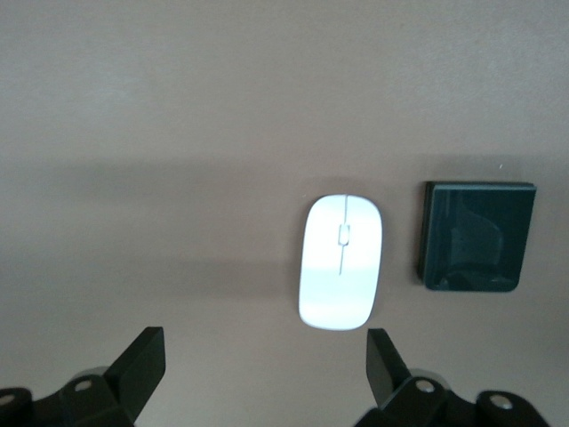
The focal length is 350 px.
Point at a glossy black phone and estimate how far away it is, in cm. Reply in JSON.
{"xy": [477, 235], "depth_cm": 24.9}
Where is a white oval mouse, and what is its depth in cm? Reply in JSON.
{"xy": [341, 261], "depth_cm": 25.1}
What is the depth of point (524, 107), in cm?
23.8
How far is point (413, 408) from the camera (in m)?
0.095
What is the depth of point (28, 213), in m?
0.283
